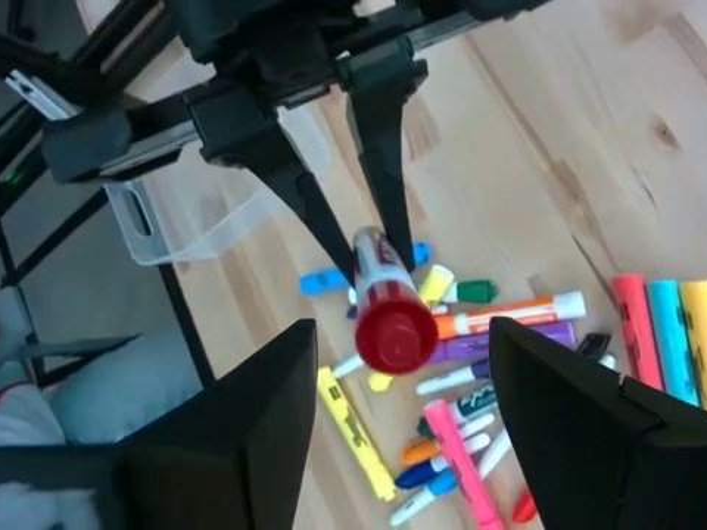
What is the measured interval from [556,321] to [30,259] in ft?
7.606

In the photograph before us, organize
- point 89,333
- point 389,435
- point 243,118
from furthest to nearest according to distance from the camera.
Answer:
point 89,333 → point 389,435 → point 243,118

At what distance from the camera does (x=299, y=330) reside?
0.325 ft

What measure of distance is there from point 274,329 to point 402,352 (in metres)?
0.371

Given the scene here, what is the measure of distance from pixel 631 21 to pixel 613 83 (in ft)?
0.143

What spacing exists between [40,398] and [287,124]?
2.165 feet

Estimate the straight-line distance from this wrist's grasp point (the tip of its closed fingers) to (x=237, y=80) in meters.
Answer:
0.115

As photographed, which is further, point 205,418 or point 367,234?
point 367,234

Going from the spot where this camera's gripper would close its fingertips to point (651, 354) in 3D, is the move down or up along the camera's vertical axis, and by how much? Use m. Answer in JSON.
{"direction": "down", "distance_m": 0.040}

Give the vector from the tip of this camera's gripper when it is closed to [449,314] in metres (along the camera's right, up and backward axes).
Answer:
(0.061, -0.021, -0.264)

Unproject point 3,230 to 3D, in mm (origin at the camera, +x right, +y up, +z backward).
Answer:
(-1577, 156, -2195)

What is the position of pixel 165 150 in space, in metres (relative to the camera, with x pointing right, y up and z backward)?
(-0.074, 0.045, -0.191)

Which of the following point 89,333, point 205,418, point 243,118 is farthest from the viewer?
point 89,333

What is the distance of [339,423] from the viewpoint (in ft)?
1.338

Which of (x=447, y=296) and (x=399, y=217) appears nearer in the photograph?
(x=399, y=217)

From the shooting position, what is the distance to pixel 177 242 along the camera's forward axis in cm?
52.3

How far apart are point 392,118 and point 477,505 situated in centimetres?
29.9

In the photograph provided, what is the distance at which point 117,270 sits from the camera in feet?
5.906

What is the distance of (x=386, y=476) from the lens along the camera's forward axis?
0.393 meters

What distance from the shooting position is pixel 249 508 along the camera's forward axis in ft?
0.209

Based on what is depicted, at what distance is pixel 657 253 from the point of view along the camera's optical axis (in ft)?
1.030

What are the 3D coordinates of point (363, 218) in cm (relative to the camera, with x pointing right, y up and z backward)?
(0.9, 4.1, -42.0)

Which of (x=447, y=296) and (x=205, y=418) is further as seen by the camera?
(x=447, y=296)

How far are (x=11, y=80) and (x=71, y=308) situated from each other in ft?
5.455

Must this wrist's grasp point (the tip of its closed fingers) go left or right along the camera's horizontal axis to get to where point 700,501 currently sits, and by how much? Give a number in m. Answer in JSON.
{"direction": "right", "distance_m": 0.022}

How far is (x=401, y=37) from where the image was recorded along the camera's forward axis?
173mm

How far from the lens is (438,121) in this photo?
389mm
